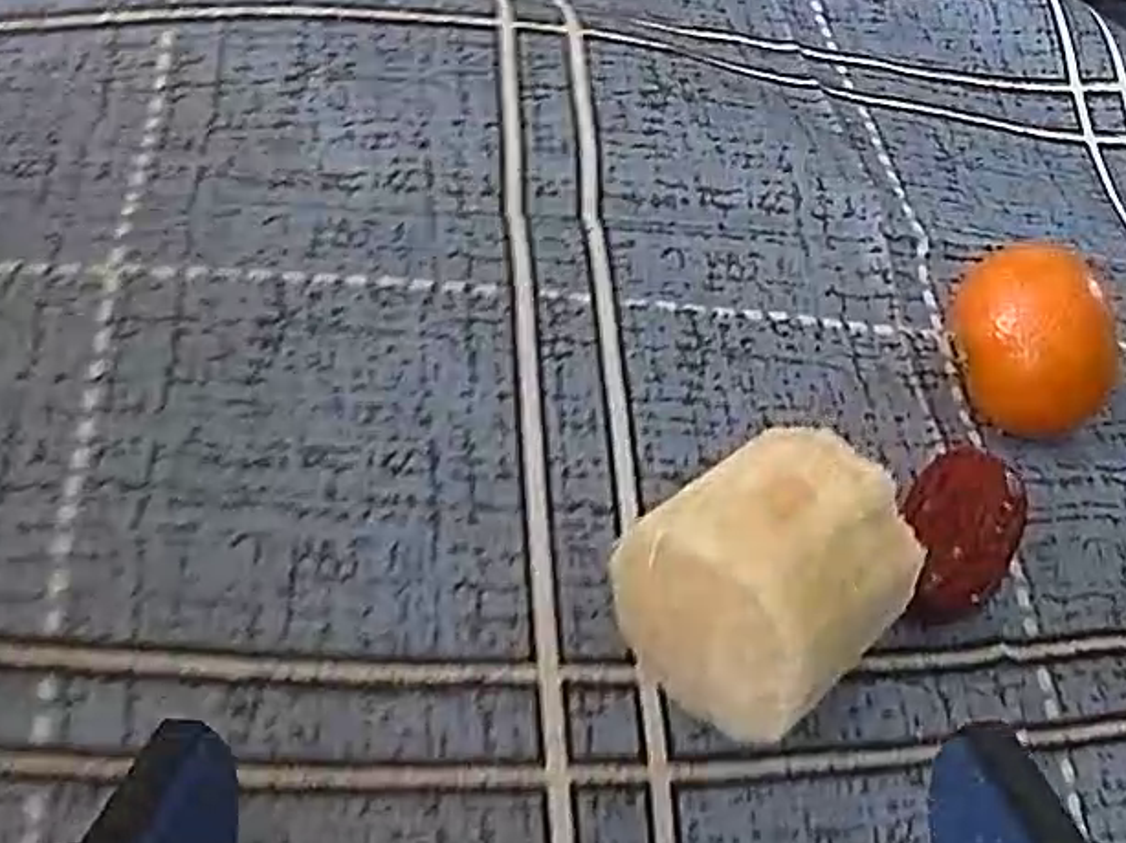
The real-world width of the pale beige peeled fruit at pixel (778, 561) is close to 0.042 metres.
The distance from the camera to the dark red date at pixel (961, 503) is 0.173 metres.
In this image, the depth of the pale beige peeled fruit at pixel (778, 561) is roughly 0.138 metres.
